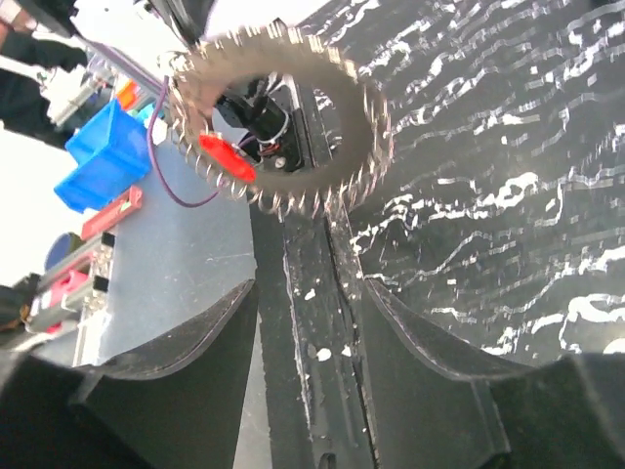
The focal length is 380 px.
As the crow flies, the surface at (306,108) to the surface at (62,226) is 258.6 cm.
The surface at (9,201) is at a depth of 238.6 cm.
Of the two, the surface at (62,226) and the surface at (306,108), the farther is the surface at (62,226).
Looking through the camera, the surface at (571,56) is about 39.9 cm away.
